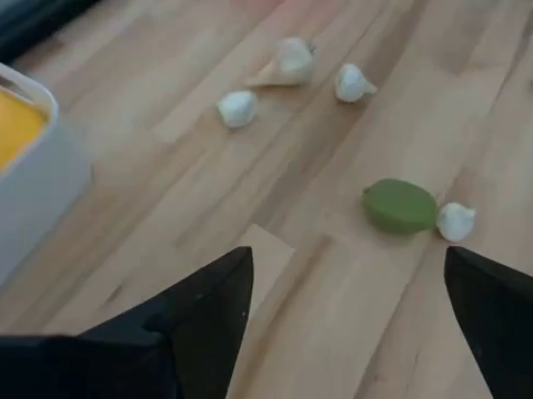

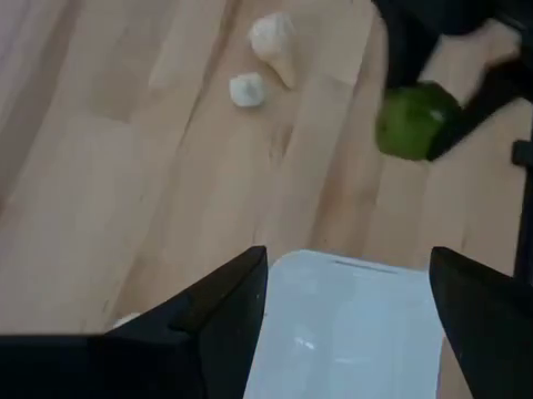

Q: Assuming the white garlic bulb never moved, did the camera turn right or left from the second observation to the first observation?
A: left
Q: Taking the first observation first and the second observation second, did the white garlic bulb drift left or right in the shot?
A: left
